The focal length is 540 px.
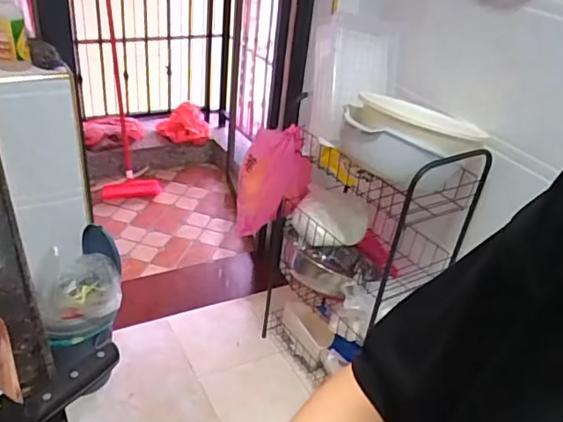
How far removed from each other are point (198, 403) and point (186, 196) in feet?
4.146

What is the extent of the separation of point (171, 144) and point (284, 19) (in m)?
1.091

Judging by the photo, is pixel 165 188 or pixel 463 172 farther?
pixel 165 188

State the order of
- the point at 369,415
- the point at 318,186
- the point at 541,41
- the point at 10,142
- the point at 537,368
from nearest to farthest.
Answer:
the point at 537,368, the point at 369,415, the point at 541,41, the point at 10,142, the point at 318,186

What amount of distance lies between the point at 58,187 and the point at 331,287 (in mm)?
791

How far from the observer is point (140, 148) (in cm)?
279.1

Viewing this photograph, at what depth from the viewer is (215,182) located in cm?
275.3

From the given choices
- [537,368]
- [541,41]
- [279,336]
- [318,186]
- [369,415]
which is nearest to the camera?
[537,368]

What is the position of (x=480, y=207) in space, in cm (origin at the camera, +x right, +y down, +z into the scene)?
(46.6, -0.8, 128.5)

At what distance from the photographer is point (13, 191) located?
4.573 ft

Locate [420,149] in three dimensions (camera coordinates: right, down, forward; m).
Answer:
(0.284, -0.124, 1.132)

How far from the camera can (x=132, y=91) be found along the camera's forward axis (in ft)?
9.204

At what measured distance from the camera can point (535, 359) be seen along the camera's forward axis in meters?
0.277

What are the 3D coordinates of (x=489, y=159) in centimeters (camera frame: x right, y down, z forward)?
(47.3, -11.5, 125.8)

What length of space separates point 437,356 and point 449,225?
1097mm

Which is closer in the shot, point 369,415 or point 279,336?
point 369,415

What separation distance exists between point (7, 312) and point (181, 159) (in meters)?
2.247

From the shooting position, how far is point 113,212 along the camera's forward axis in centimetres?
242.4

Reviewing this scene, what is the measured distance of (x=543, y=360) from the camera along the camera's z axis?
0.891 ft

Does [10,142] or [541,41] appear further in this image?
[10,142]

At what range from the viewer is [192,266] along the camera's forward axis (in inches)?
84.28

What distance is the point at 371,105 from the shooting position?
49.21 inches

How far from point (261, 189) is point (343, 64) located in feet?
1.279
